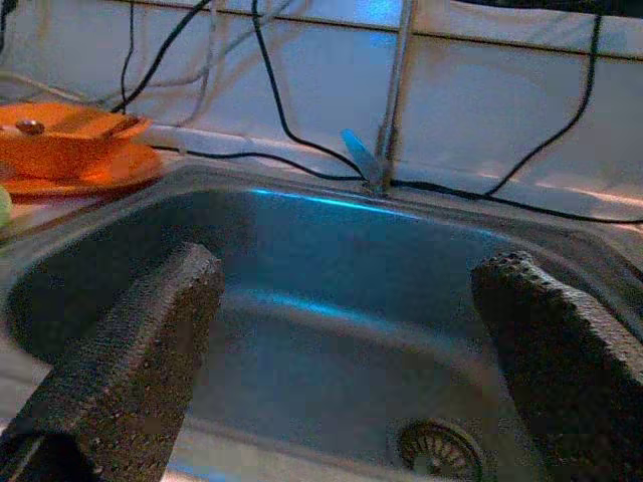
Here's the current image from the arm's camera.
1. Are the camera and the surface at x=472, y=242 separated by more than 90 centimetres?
nope
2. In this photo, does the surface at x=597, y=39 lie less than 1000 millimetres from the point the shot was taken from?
yep
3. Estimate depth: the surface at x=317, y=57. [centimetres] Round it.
approx. 50 centimetres
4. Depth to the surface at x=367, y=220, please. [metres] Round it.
approx. 0.48 metres
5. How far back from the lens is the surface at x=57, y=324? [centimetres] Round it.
approx. 30 centimetres
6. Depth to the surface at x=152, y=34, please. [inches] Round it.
approx. 21 inches
